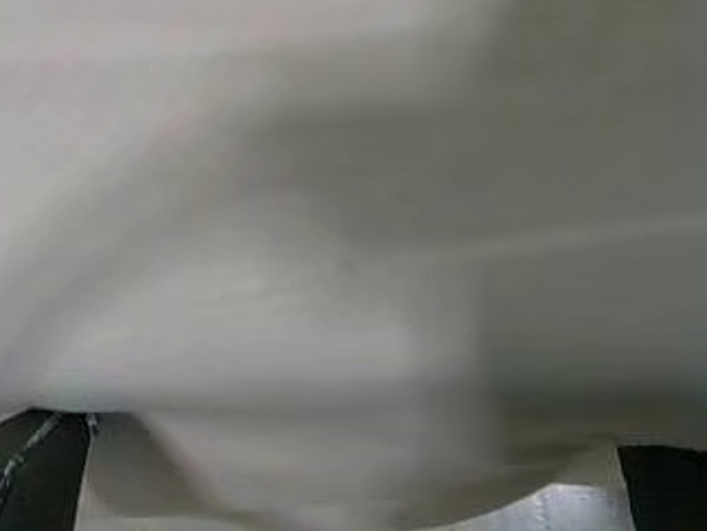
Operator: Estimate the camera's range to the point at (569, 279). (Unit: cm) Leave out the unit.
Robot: 7.7
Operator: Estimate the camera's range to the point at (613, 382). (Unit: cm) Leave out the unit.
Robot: 8.3
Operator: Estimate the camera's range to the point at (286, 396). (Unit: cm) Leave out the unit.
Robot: 9.2
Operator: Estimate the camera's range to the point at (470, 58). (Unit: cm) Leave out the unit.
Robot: 7.3
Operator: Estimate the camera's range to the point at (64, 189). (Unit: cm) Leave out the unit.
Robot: 8.4
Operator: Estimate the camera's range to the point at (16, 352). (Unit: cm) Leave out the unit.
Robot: 9.3
